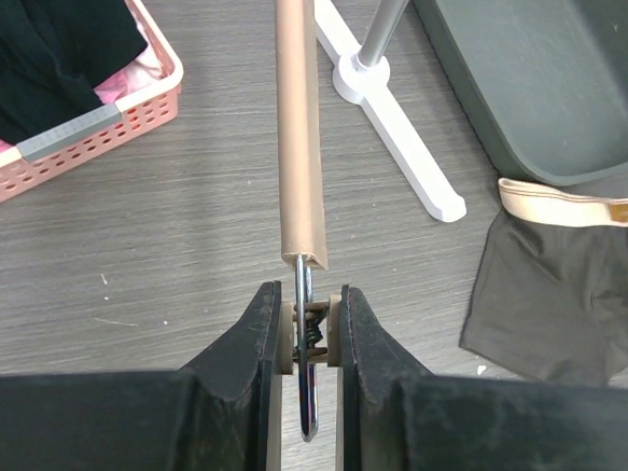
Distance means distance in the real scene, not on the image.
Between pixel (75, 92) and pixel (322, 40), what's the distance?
around 27.1 centimeters
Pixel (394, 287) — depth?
around 46.9 centimeters
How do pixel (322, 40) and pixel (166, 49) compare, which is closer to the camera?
pixel (166, 49)
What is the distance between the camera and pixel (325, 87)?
around 51.4 centimeters
